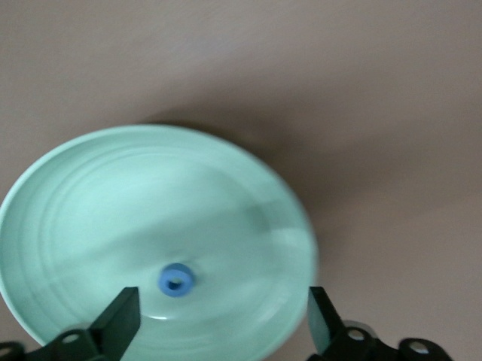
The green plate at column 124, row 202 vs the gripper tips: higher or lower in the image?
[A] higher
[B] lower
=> [A]
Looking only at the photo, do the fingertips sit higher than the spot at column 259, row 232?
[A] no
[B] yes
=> [A]
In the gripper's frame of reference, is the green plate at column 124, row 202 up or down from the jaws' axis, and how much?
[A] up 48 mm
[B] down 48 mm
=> [A]
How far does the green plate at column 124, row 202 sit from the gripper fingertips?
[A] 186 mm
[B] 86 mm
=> [B]
